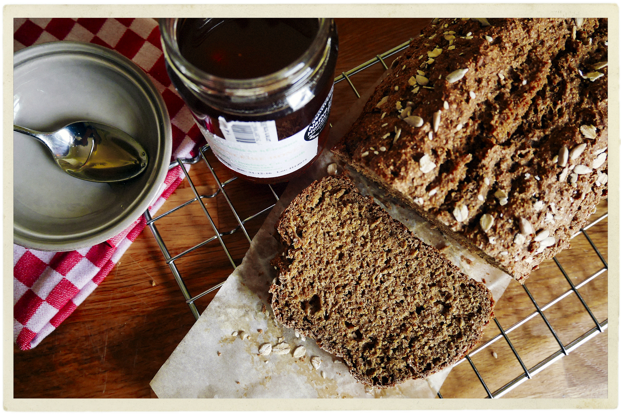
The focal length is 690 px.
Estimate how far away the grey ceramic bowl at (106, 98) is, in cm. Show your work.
Edges: (76, 41), (76, 249)
Physical size ≈ 11.2 cm
Size in pixels = 249 − 41 = 208 px
Depth = focal length × physical size / size in pixels = 690 × 11.2 / 208 = 37.2 cm
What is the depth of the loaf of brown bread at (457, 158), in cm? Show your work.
Edges: (334, 150), (607, 148)
Physical size ≈ 13.4 cm
Size in pixels = √((607 − 334)² + (150 − 148)²) = 273 px
Depth = focal length × physical size / size in pixels = 690 × 13.4 / 273 = 33.9 cm
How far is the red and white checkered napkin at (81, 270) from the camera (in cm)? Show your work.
Edges: (34, 18), (34, 348)
Physical size ≈ 18.9 cm
Size in pixels = 348 − 18 = 330 px
Depth = focal length × physical size / size in pixels = 690 × 18.9 / 330 = 39.5 cm
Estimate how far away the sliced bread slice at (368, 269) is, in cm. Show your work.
Edges: (279, 216), (459, 359)
Physical size ≈ 12.4 cm
Size in pixels = √((459 − 279)² + (359 − 216)²) = 230 px
Depth = focal length × physical size / size in pixels = 690 × 12.4 / 230 = 37.2 cm
